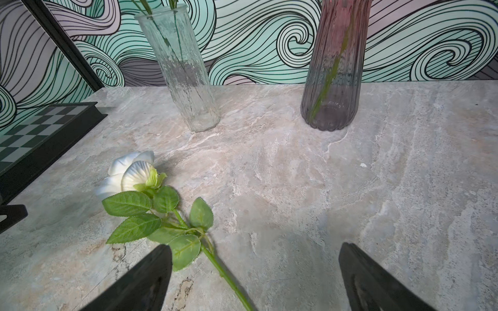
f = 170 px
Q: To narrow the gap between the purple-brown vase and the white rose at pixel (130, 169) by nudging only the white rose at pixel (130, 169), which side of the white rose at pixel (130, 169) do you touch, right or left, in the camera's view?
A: left
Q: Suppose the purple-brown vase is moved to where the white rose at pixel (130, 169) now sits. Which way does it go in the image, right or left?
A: left
